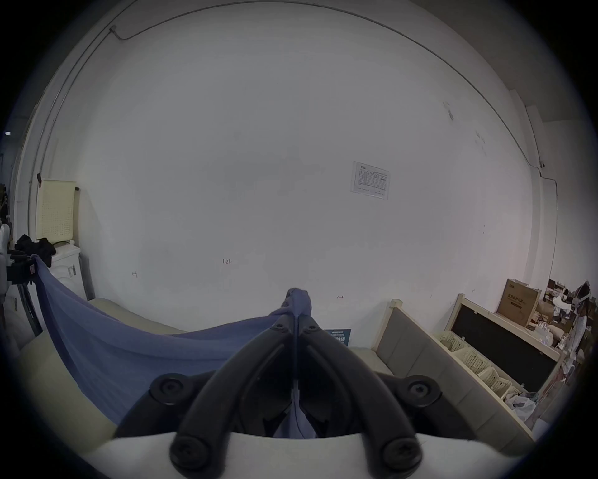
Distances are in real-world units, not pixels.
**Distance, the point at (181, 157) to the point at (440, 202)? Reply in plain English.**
The distance is about 154.1 centimetres.

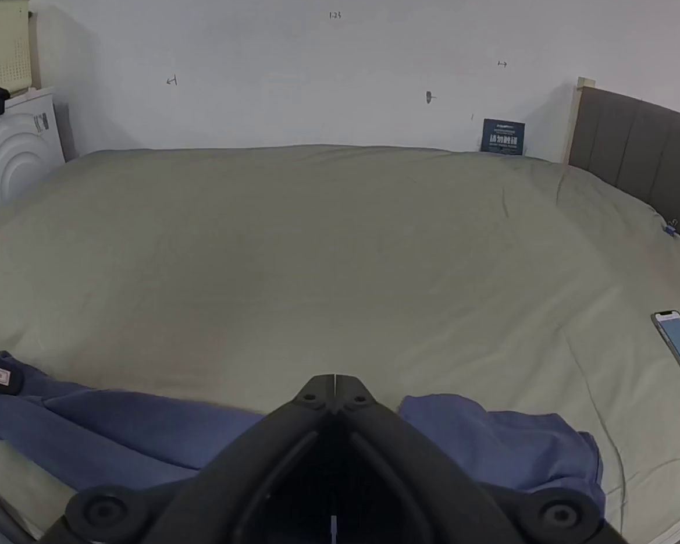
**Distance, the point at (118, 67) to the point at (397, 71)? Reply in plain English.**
The distance is about 112.3 centimetres.

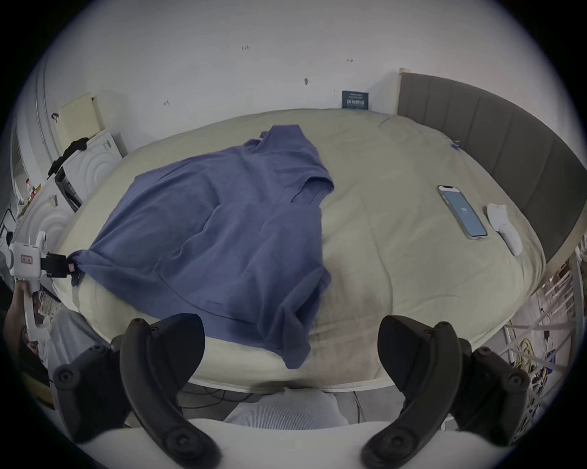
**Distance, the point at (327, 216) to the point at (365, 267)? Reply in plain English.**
The distance is about 9.4 centimetres.

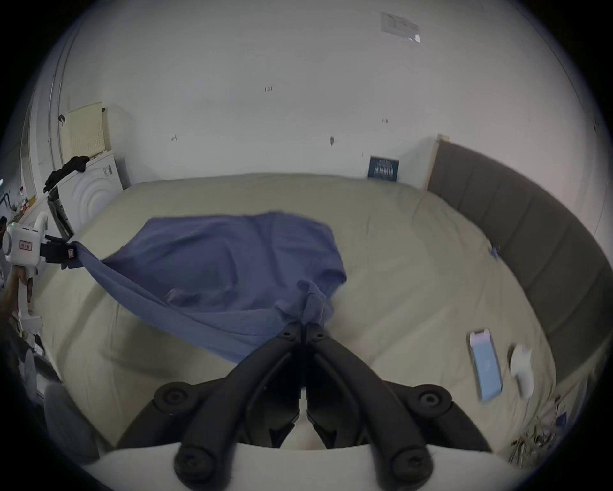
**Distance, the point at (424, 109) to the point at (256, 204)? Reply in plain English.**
The distance is about 100.6 centimetres.

